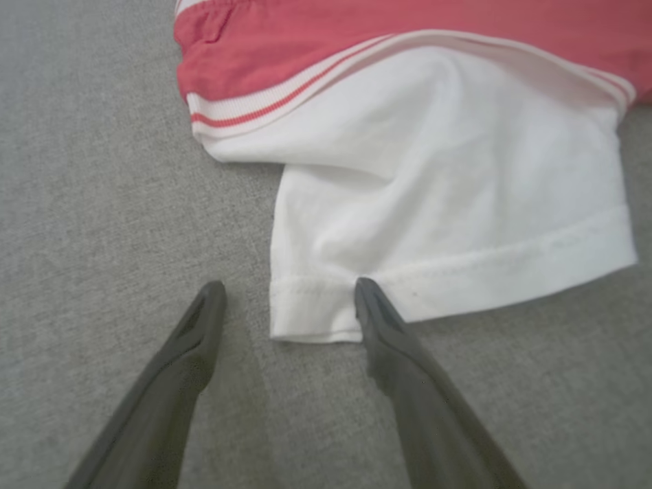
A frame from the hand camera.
The distance separating the surface at (561, 288) and the surface at (451, 300) is roughly 3 cm.
The camera is separated from the surface at (444, 282) by 10 cm.
Comparing how far the surface at (596, 50) and the surface at (63, 326) are from the camera, the nearer is the surface at (63, 326).
